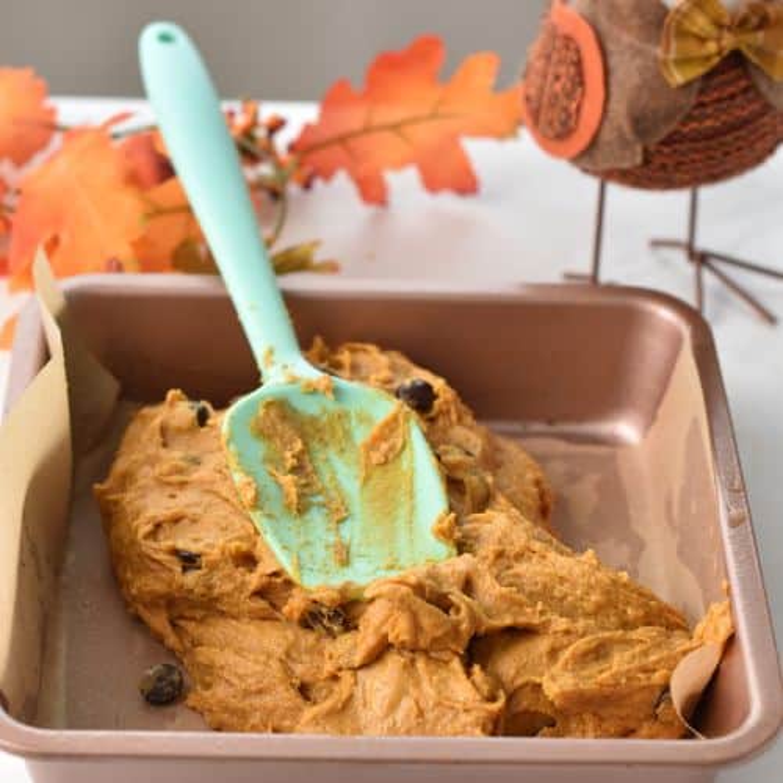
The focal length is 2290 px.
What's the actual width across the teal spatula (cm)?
Measured across, the teal spatula comes to 5.4 cm.
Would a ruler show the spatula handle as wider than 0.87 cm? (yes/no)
yes
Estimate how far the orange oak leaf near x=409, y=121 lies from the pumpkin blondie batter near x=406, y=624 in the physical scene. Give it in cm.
The direct distance between the pumpkin blondie batter near x=406, y=624 and the orange oak leaf near x=409, y=121 works out to 26.5 cm.
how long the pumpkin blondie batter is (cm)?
Judging from the image, the pumpkin blondie batter is about 19.5 cm long.
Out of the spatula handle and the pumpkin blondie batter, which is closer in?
Out of the spatula handle and the pumpkin blondie batter, closest to the camera is the pumpkin blondie batter.
